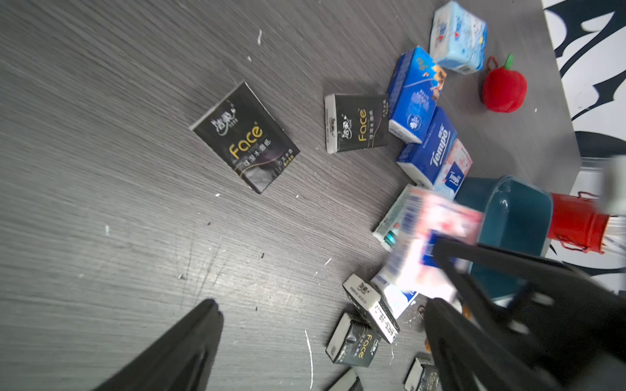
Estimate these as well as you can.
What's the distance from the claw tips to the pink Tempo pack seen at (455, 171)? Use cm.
25.7 cm.

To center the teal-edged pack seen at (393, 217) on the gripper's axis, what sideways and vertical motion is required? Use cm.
8.8 cm right, 5.4 cm down.

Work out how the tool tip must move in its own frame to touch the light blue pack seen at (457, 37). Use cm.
14.9 cm right, 11.8 cm up, 21.4 cm forward.

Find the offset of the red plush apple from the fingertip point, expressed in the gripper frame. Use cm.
25.4 cm right, 7.1 cm up, 26.2 cm forward.

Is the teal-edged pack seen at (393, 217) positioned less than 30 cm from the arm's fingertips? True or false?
True.

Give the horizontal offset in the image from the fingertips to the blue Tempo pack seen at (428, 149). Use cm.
12.3 cm right.

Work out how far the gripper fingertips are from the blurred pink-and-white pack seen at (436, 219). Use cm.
11.2 cm.

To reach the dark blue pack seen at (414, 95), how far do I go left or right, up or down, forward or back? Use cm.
9.6 cm right, 6.8 cm up, 16.9 cm forward.

